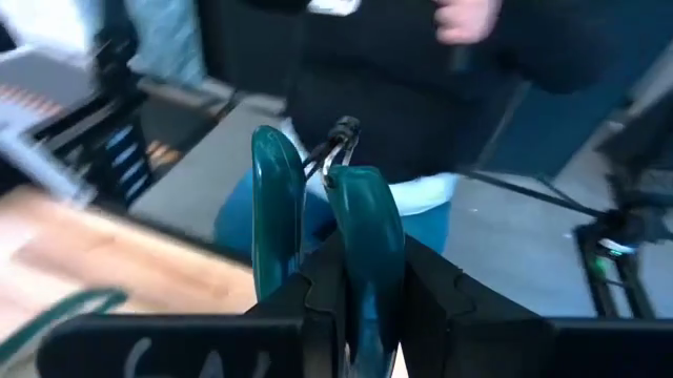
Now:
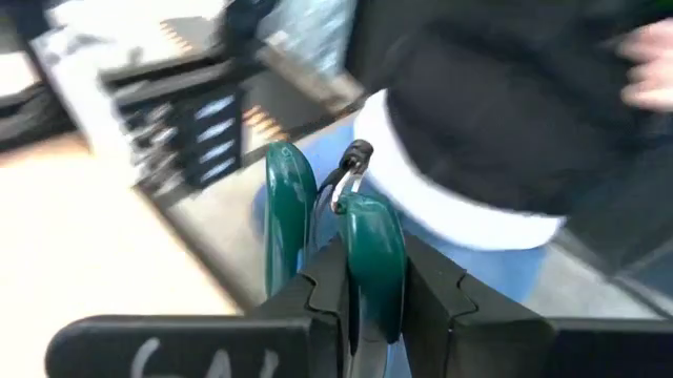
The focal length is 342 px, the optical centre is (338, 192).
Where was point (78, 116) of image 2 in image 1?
[25, 169]
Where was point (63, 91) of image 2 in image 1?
[7, 155]
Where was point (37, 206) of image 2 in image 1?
[26, 238]
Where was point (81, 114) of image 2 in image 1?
[29, 167]
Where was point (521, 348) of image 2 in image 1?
on the gripper
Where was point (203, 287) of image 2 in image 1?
[172, 243]
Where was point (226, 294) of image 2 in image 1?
[189, 242]
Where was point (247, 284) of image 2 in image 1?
[199, 233]
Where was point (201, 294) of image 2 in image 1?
[173, 247]
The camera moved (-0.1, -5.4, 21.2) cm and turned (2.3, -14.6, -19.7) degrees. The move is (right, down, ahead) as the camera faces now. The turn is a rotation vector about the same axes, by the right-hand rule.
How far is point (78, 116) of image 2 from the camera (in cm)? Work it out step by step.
Match in image 1: (25, 169)
Lens distortion: small
With the camera's turn undone = (25, 169) rotated by (-2.3, 14.6, 19.7) degrees = (176, 112)
Disparity in x = 176 - 78 = 98 px
Pixels from centre = 176 - 338 = -162 px
Depth = (focal length · move right - pixels from centre · move ahead) / disparity = (342 · (-0.1) - (-162) · 21.2) / 98 = (-34.2 - (-3434.4)) / 98 = 3400.2 / 98 = 34.7 cm
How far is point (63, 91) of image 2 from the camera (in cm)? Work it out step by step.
Match in image 1: (7, 155)
Lens distortion: small
With the camera's turn undone = (7, 155) rotated by (-2.3, 14.6, 19.7) degrees = (168, 97)
Disparity in x = 168 - 63 = 105 px
Pixels from centre = 168 - 338 = -170 px
Depth = (focal length · move right - pixels from centre · move ahead) / disparity = (342 · (-0.1) - (-170) · 21.2) / 105 = (-34.2 - (-3604)) / 105 = 3569.8 / 105 = 34.0 cm
